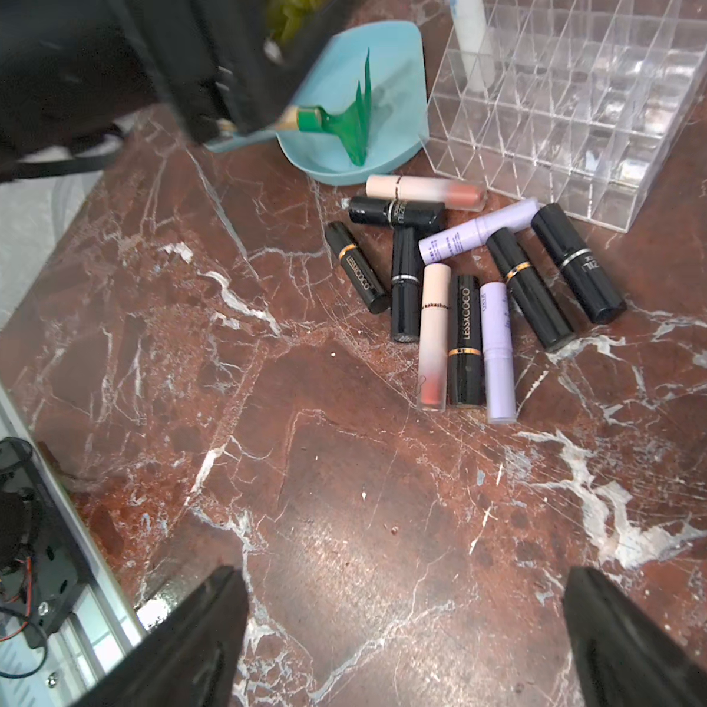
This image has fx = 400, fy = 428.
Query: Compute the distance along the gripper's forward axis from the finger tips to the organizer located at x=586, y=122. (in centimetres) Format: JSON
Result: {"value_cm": 22.4}
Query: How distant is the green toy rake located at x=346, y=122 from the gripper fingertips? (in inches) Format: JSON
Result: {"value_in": 13.5}
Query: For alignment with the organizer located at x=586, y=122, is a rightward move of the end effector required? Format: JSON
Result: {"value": true}
